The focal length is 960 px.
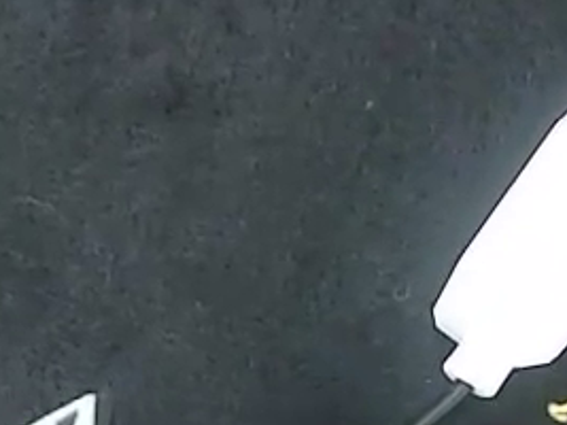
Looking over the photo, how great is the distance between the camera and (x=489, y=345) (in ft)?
0.561

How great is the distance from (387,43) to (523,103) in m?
0.029

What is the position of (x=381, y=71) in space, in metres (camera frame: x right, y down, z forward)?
(0.019, -0.028, 0.199)

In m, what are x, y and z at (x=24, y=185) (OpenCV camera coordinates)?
(-0.051, -0.005, 0.187)

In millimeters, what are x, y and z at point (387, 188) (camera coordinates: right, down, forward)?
(20, -5, 195)

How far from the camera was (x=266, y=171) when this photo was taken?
0.193m

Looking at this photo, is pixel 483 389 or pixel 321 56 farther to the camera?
pixel 321 56

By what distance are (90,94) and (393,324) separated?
75mm

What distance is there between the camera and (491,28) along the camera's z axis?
8.01 inches

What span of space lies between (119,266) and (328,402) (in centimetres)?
4.8

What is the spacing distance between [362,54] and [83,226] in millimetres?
65

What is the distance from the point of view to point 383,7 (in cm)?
20.2

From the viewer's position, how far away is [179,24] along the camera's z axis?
0.197 meters

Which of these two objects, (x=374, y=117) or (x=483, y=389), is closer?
(x=483, y=389)

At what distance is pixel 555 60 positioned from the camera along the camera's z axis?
0.204 metres

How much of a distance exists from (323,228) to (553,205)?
4.3 centimetres

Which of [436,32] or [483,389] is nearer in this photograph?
[483,389]

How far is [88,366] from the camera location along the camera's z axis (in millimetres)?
181

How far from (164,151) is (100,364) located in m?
0.044

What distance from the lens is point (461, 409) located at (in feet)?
0.618

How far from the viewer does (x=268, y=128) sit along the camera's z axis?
0.194 meters
